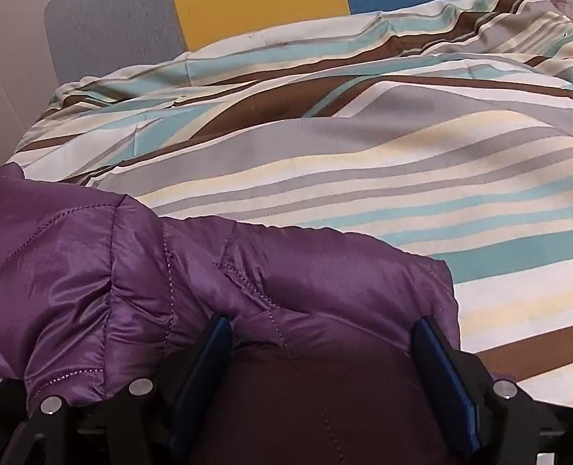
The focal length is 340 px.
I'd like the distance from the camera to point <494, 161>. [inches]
About 6.5 in.
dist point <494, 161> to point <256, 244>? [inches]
About 5.6 in.
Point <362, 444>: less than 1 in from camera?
No.
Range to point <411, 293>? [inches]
About 4.6 in.
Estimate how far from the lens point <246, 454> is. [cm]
About 8.4 cm.
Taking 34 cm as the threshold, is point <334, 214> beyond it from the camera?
No.
